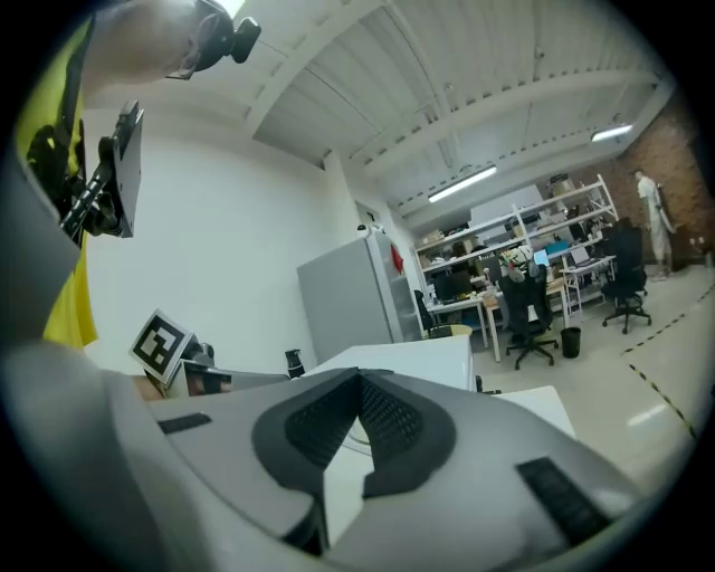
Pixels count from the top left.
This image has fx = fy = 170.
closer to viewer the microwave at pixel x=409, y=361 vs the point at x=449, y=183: The microwave at pixel x=409, y=361
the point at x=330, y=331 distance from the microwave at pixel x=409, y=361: 61.9 centimetres
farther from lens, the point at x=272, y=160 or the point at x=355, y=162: The point at x=355, y=162
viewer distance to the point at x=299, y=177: 145.9 centimetres
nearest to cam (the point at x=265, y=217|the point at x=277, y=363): The point at x=277, y=363
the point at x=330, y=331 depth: 94.0 centimetres
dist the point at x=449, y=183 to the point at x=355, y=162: 219.0 centimetres
